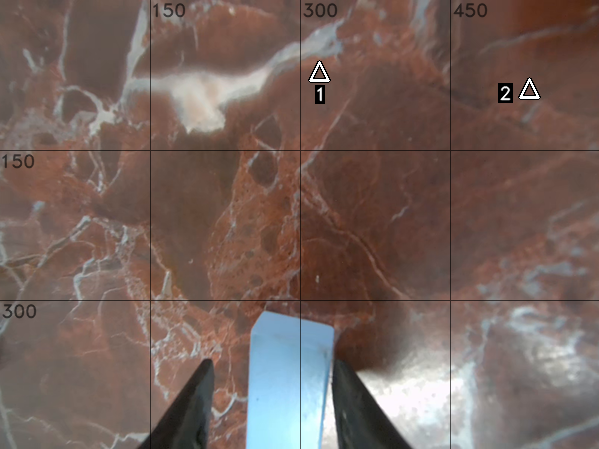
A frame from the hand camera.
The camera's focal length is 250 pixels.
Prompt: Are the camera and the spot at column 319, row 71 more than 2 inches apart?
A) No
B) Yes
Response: B

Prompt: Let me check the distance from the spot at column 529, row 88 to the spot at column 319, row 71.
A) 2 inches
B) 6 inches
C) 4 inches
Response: A

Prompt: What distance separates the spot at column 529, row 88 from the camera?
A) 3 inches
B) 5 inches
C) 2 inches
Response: A

